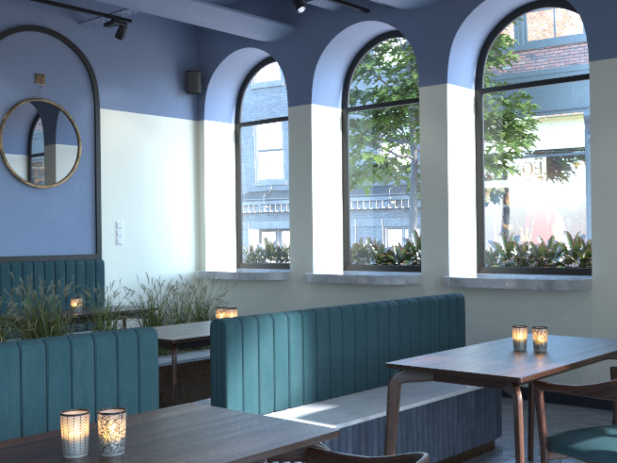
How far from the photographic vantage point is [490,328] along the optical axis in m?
7.00

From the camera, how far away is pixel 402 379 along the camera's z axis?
12.7 ft

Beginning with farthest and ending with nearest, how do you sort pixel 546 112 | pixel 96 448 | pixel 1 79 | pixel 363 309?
1. pixel 1 79
2. pixel 546 112
3. pixel 363 309
4. pixel 96 448

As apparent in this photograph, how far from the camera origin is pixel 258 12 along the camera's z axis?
885cm

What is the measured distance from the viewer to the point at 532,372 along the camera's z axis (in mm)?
3547

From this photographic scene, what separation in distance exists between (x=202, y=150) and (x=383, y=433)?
5751 mm

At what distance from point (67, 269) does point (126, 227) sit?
85 centimetres

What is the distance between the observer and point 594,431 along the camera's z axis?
11.8ft

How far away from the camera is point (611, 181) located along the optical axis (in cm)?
630

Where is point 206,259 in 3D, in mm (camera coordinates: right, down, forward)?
(-1141, 318, 9426)

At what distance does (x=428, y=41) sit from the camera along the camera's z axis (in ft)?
24.3

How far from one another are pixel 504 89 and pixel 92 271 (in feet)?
14.2

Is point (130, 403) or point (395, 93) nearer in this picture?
point (130, 403)

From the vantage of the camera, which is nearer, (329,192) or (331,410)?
(331,410)

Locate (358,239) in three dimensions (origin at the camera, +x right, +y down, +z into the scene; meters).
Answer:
(0.52, 0.08, 8.59)

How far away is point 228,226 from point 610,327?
4.74m

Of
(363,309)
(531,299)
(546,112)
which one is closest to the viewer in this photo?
(363,309)

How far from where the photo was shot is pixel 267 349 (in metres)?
4.23

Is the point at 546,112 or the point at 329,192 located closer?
the point at 546,112

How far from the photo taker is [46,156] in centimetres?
807

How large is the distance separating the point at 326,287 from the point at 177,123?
2.61 metres

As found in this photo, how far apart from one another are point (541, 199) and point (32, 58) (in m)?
4.89

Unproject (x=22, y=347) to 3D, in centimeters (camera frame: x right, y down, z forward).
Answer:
(-110, 45, 325)
